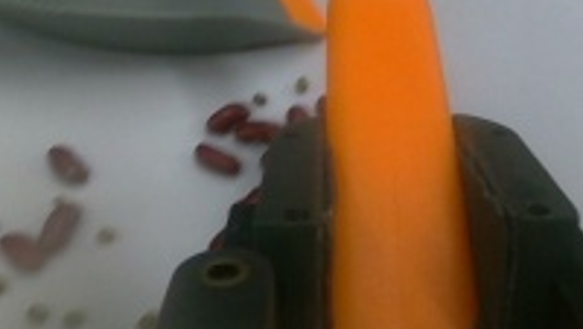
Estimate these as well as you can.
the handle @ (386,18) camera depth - 9.6 centimetres
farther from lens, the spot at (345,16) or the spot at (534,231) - The spot at (345,16)
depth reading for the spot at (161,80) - 22.9 centimetres
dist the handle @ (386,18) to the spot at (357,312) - 4.4 centimetres
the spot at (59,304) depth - 17.7 centimetres
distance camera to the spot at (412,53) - 9.4 centimetres
